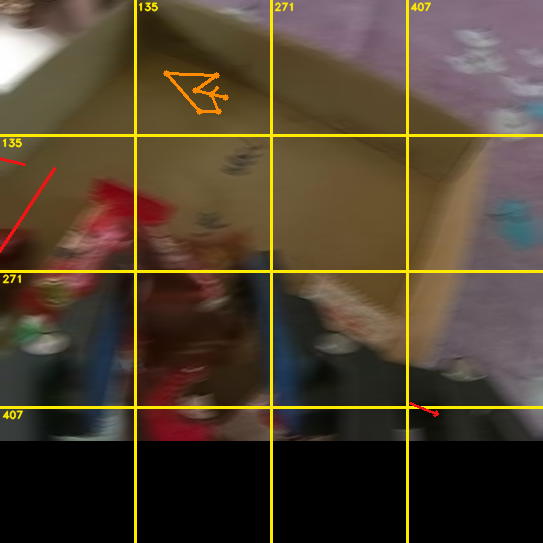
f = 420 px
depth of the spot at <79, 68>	19.9 centimeters
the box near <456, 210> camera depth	16.7 centimeters
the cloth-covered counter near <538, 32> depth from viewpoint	27.7 centimeters
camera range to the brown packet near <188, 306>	11.5 centimeters
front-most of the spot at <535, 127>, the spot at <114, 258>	the spot at <114, 258>
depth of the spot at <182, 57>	22.6 centimeters
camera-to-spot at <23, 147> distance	18.7 centimeters
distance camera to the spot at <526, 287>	17.4 centimeters
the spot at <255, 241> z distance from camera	17.7 centimeters
